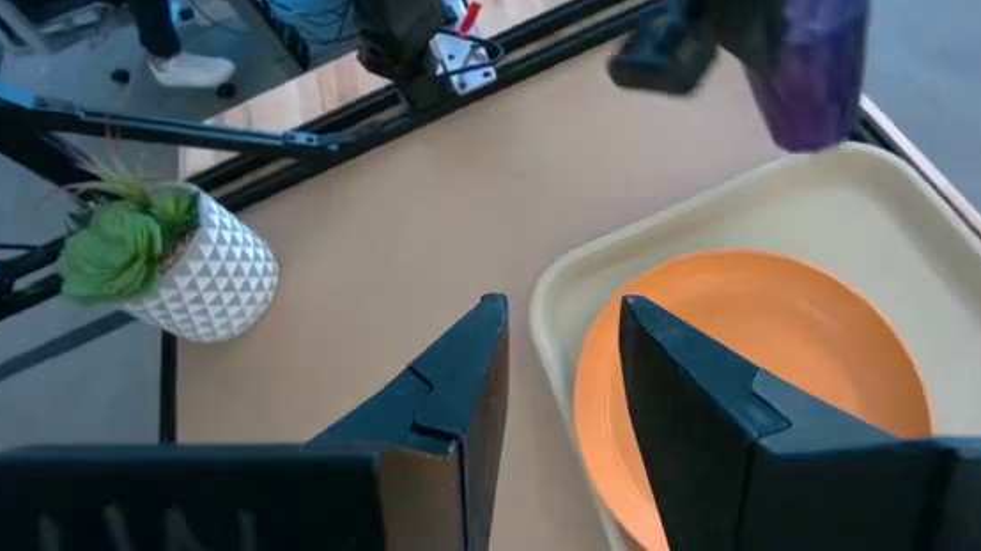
(1) How far off are the gripper fingertips from the plate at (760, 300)? (in cm) Number only.
Solution: 41.3
